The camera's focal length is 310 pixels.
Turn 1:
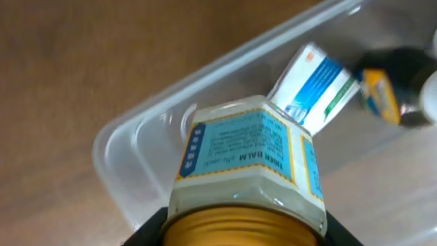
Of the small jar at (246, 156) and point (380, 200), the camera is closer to the small jar at (246, 156).
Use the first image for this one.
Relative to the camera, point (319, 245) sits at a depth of 2.7 inches.
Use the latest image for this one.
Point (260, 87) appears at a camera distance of 9.7 inches.
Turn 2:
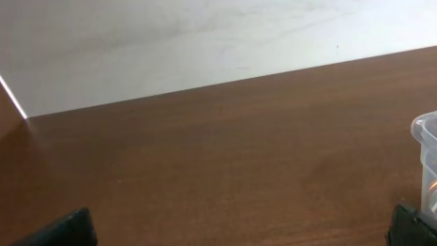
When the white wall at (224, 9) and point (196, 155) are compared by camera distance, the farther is the white wall at (224, 9).
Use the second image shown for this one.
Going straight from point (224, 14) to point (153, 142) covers 10.5 inches.
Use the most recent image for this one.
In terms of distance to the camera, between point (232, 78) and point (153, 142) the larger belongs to point (232, 78).
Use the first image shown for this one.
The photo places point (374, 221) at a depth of 10.1 inches.
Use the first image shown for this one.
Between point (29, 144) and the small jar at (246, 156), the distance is 10.4 inches.
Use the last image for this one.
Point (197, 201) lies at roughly 14.2 inches from the camera.
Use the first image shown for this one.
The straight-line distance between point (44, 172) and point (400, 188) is 12.3 inches.
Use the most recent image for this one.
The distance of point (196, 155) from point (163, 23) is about 11.2 inches.
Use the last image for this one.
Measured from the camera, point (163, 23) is 23.0 inches away.
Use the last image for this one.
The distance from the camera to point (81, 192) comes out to 17.0 inches.
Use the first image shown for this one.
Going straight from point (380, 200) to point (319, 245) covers 8.8 inches.
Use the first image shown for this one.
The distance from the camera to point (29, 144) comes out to 11.0 inches.
